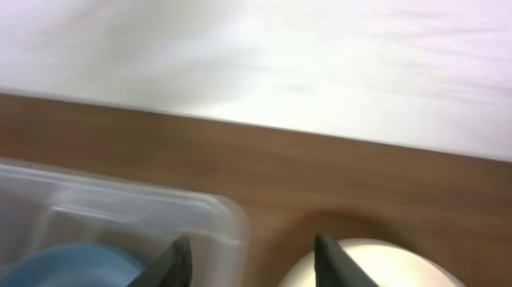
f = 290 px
Forward gap along the approach axis between gripper tips and the cream bowl at pixel (x=380, y=270) (mm)? -> 153 millimetres.
How far apart sideways are the gripper tips and the cream bowl at pixel (x=380, y=270), and in what direction (mm)? -> Right 145 millimetres.
Measure how far the cream bowl at pixel (x=380, y=270) sits above or below the gripper's centerline in the wrist view. Report lengths in mm. -> Down 180 millimetres.
